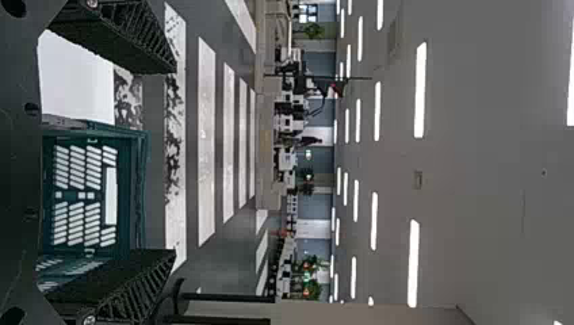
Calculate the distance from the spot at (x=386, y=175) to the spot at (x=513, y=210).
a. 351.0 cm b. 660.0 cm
a
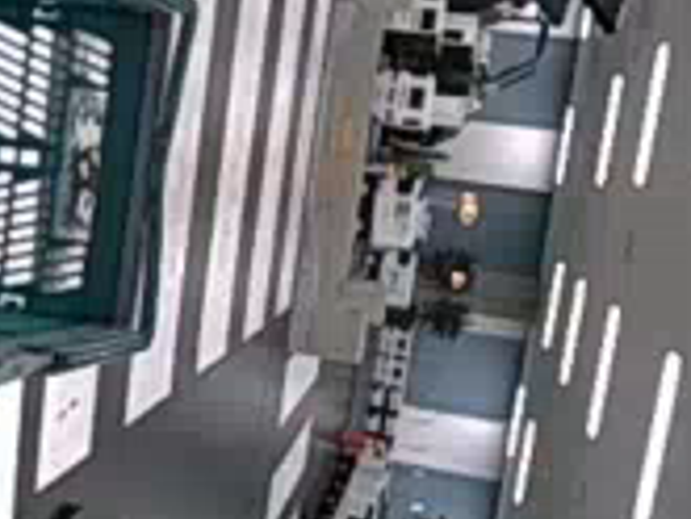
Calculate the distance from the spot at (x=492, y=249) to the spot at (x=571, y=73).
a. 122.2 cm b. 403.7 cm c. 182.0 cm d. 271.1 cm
d
